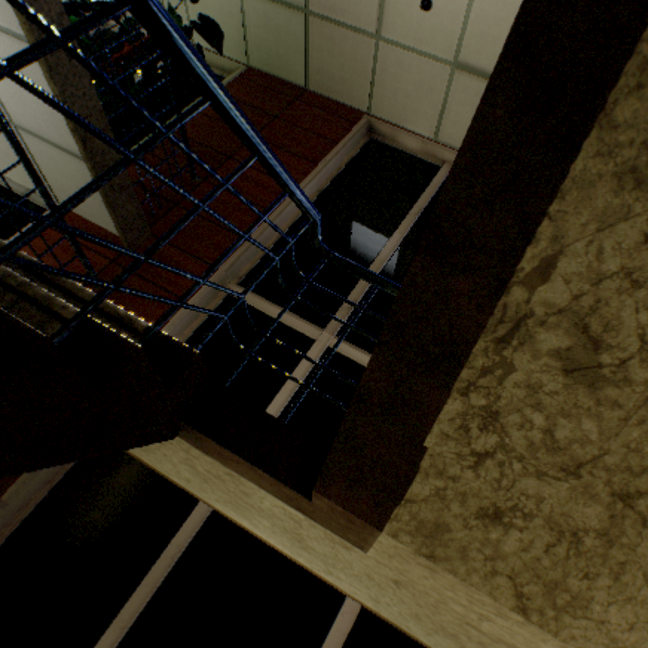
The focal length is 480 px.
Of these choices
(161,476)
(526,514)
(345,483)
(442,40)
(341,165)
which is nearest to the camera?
(526,514)

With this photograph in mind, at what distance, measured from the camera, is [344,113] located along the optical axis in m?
6.64

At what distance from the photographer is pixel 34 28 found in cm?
334

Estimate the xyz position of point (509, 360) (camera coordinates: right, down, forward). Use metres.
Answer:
(0.45, 0.09, 1.14)

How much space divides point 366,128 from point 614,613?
20.9 ft

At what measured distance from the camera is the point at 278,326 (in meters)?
4.89

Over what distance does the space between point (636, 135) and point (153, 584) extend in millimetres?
3950

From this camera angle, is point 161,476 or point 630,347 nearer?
point 630,347

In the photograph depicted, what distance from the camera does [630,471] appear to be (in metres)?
1.09

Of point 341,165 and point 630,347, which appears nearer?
point 630,347

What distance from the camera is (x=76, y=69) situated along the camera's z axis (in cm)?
372

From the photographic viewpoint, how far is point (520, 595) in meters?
1.31

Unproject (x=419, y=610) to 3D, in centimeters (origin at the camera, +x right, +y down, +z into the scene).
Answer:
(46, 136, 218)

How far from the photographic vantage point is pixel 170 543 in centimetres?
368

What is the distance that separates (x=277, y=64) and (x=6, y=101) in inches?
145

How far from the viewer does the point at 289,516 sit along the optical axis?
7.01 ft

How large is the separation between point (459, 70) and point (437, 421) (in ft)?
18.0

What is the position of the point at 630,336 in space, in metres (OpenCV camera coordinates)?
(0.67, 0.03, 1.01)

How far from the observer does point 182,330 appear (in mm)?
4749

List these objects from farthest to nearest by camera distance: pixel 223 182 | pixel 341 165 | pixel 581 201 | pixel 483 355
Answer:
pixel 341 165
pixel 223 182
pixel 483 355
pixel 581 201

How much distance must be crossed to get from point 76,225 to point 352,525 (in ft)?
16.3

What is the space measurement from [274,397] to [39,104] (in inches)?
124

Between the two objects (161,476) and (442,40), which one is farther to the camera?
(442,40)
